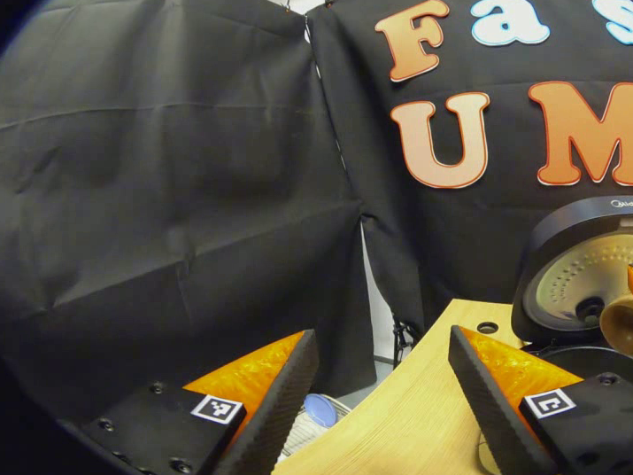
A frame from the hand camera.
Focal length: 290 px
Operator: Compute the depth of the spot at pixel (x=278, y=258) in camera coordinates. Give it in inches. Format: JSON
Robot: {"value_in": 29.9}
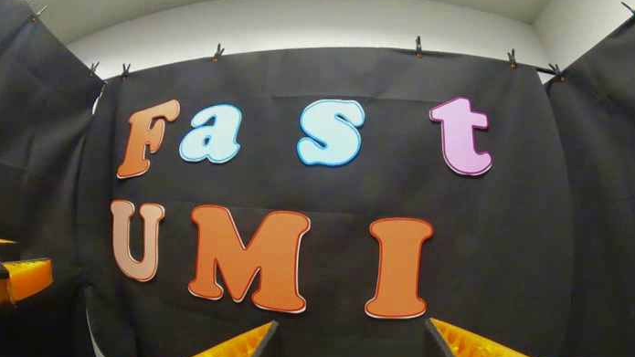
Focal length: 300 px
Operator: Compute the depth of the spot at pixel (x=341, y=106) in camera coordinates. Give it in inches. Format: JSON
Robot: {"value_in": 34.7}
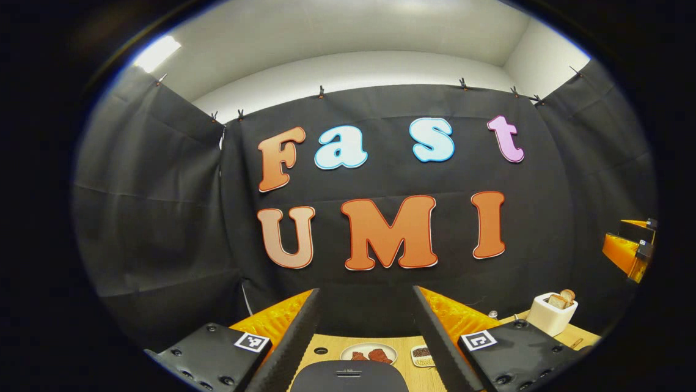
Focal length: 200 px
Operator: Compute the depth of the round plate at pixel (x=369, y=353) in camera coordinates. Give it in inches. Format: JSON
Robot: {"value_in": 18.9}
